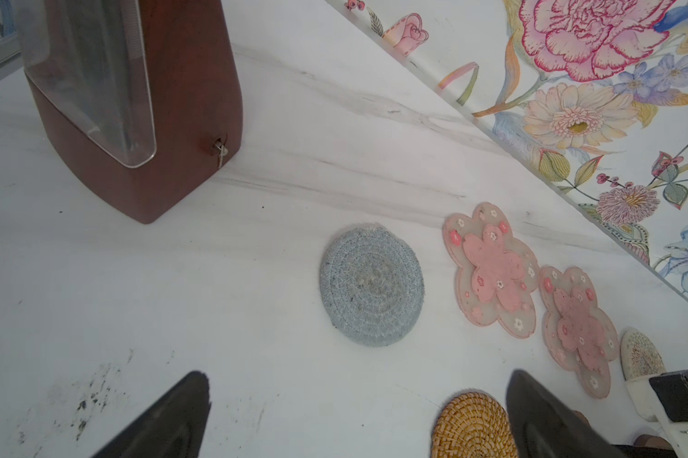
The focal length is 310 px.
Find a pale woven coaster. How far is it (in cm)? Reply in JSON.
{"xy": [639, 356], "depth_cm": 43.5}
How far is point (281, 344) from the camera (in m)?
0.242
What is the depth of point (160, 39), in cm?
14.0
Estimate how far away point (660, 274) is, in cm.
59.5
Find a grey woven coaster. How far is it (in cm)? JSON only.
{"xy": [370, 285], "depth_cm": 28.8}
